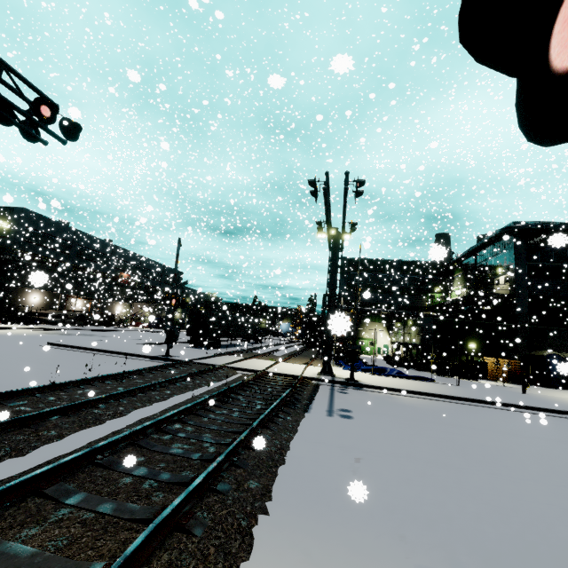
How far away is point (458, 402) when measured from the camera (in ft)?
44.8

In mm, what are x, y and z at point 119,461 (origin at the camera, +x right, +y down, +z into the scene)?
(-2840, 3054, 4898)

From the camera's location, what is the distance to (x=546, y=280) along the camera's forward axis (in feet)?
86.2

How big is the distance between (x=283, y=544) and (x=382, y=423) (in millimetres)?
6517

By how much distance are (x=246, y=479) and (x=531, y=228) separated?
32.2m

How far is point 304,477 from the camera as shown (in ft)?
17.1

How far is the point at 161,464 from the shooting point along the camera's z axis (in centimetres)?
503

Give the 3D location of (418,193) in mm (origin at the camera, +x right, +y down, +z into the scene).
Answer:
(4157, -2785, 8781)

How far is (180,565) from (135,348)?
19994 mm

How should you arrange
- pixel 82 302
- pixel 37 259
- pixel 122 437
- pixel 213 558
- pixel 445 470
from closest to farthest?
pixel 213 558, pixel 122 437, pixel 445 470, pixel 37 259, pixel 82 302

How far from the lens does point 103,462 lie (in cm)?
473

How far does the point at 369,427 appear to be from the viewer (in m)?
8.59

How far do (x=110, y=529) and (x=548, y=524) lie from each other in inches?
254

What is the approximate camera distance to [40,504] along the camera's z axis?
369 centimetres

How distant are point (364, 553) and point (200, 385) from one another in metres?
9.39

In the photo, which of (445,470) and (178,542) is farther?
(445,470)

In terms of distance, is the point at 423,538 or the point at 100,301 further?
the point at 100,301

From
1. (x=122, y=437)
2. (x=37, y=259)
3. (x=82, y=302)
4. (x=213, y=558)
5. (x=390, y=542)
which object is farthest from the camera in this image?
(x=82, y=302)

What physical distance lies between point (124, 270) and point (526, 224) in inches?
2441

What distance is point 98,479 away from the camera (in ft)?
14.3

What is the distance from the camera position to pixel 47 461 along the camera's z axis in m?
4.85

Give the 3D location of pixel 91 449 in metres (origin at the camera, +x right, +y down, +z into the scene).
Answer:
(-3.22, 2.78, 4.77)

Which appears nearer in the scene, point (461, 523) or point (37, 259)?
point (461, 523)
